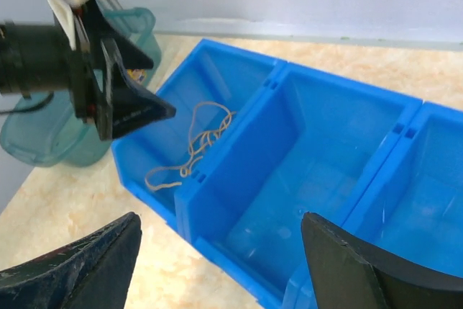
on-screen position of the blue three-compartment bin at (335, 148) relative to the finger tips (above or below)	above
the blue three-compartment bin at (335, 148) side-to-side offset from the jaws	right: 14.2 cm
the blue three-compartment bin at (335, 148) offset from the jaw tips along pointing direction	21.1 cm
